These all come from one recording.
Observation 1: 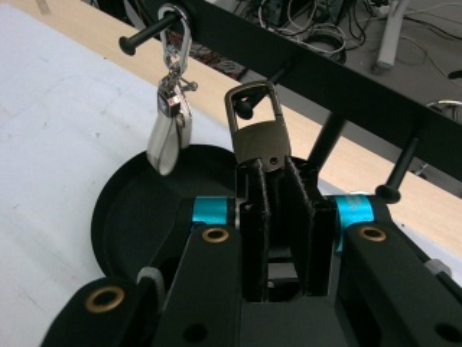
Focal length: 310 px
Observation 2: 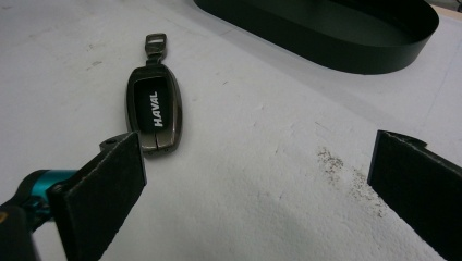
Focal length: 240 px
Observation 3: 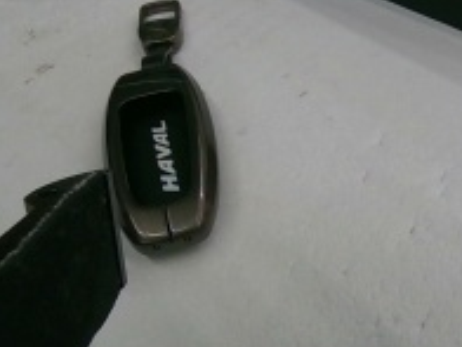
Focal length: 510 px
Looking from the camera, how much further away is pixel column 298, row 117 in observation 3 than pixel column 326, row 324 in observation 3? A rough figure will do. around 6 centimeters
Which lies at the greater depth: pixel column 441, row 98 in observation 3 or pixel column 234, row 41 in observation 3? pixel column 234, row 41 in observation 3
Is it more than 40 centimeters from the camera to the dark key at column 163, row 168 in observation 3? no
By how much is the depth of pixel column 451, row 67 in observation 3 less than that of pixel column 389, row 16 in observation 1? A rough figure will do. 124 centimeters
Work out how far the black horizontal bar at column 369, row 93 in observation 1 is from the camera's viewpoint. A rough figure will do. around 14 centimeters
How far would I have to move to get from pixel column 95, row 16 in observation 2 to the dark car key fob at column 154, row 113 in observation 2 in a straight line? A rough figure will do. around 20 centimeters
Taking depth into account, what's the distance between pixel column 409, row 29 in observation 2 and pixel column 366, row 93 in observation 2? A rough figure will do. around 13 centimeters
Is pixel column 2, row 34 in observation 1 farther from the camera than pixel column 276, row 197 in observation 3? yes
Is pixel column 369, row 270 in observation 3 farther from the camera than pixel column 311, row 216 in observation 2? yes
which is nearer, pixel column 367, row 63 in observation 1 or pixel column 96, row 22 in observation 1 pixel column 96, row 22 in observation 1
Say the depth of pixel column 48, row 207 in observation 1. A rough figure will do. around 30 centimeters
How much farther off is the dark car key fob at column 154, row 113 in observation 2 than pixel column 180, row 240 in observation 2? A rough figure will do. around 4 centimeters
